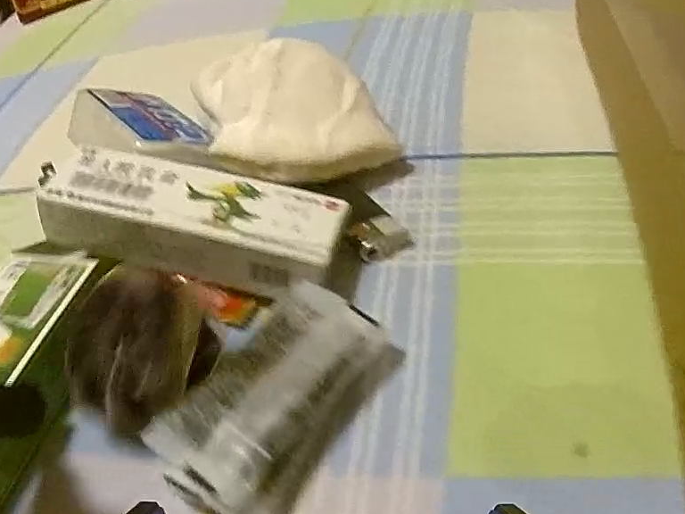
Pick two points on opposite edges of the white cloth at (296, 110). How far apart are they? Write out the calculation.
Physical size ~ 7.7 cm
Edges: (216, 133), (368, 90)
Size in pixels = sqrt((368 - 216)**2 + (133 - 90)**2) = 158 px
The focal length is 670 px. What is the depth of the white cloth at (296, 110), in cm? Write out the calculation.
Depth = focal length * physical size / size in pixels = 670 * 7.7 / 158 = 32.7 cm
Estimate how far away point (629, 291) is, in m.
0.243
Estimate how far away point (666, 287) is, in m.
0.216
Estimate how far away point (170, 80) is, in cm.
42.8
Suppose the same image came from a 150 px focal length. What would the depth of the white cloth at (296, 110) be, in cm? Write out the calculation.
Depth = focal length * physical size / size in pixels = 150 * 7.7 / 158 = 7.3 cm
